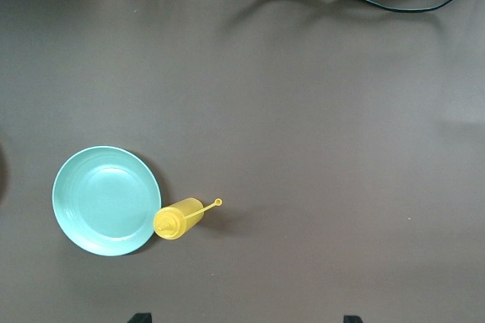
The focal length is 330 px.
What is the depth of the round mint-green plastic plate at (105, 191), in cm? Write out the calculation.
Real size: about 19.7 cm
Edges: (89, 252), (121, 149)
Size in pixels = sqrt((121 - 89)^2 + (252 - 149)^2) = 108 px
Depth = focal length * real size / size in pixels = 330 * 19.7 / 108 = 60.2 cm
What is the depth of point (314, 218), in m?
0.600
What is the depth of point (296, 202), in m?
0.597
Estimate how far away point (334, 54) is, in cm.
56.6
